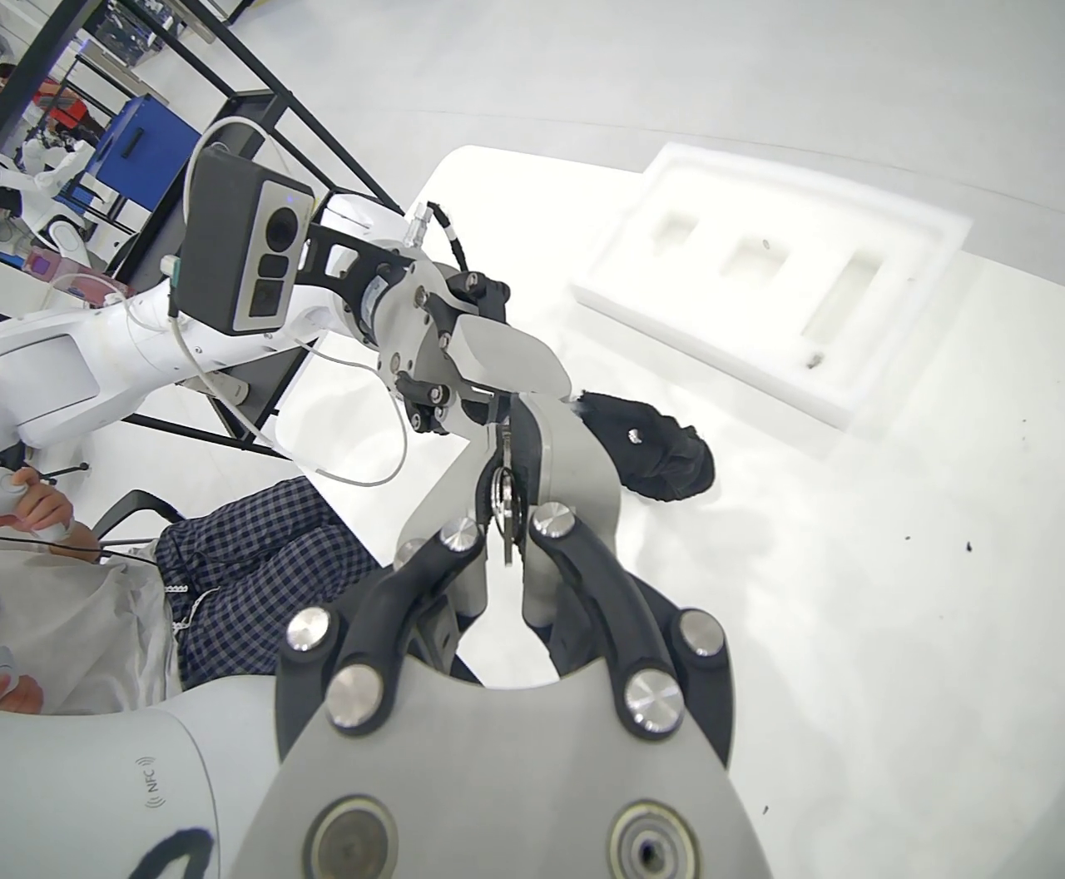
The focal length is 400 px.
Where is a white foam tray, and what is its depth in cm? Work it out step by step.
Position in the image: (793, 279)
Endpoints: (638, 195), (911, 328)
Span in the image = √((911 - 638)² + (328 - 195)²) = 304 px
Physical span ≈ 30.1 cm
Depth = focal length × physical span / span in the image = 400 × 30.1 / 304 = 39.6 cm
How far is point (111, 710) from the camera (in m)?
0.554
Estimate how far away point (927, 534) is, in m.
0.289
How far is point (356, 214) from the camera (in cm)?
29.7
